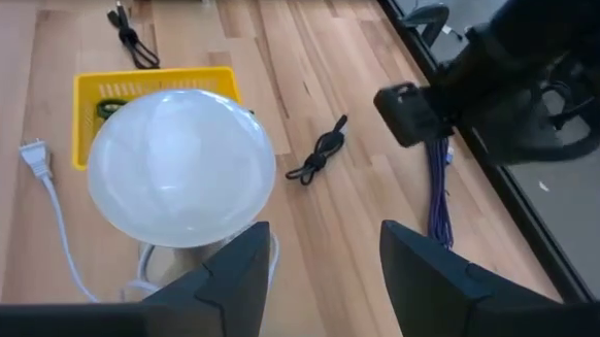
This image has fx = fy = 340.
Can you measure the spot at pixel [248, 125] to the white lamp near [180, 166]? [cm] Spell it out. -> five centimetres
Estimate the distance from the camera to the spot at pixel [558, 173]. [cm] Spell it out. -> one hundred seventy-eight centimetres
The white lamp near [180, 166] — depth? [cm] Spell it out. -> sixteen centimetres
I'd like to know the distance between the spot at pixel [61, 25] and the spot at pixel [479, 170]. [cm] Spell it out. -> fifty-eight centimetres
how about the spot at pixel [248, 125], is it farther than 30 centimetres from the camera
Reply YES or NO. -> NO
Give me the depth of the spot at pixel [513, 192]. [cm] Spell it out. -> forty-two centimetres
